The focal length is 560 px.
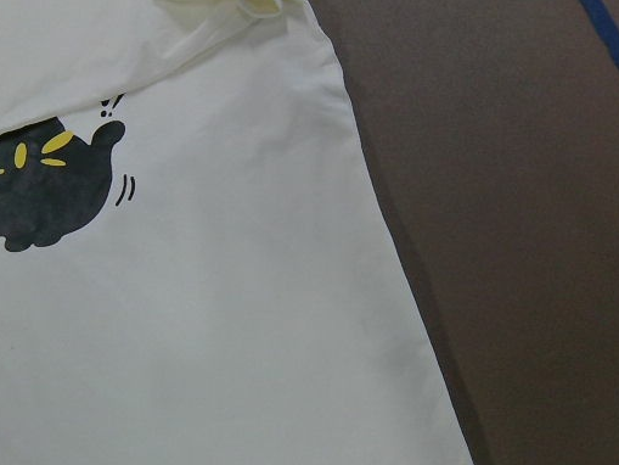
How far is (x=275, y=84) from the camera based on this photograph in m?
0.352

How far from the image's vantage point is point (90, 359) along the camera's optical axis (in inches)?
13.84

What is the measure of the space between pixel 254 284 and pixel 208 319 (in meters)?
0.035

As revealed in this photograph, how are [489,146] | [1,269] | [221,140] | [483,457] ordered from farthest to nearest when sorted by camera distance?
[1,269], [221,140], [489,146], [483,457]

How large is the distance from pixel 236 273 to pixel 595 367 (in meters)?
0.192

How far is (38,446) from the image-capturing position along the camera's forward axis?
1.152ft

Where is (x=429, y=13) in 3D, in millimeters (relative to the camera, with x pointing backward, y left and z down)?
(-334, -72, -130)

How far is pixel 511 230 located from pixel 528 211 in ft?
0.043

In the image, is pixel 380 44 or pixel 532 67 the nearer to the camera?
pixel 532 67

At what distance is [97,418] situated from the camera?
343mm

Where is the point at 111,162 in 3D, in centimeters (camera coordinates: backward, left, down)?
(-37.7, 13.5, -4.8)

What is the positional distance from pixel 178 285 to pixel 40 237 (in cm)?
11.5

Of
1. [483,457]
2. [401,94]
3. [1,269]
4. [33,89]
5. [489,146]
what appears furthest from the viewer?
[33,89]

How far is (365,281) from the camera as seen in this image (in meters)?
0.311

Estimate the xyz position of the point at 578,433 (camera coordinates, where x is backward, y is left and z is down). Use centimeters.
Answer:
(-27.0, -12.5, 9.3)

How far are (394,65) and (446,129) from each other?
0.172 ft

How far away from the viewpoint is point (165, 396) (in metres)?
0.332

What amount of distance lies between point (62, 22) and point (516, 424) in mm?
411

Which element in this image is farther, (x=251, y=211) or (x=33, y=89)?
(x=33, y=89)

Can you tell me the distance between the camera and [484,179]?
0.305 m

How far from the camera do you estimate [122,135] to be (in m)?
0.379

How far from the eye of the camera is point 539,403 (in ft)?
0.909

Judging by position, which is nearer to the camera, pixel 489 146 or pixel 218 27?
pixel 489 146
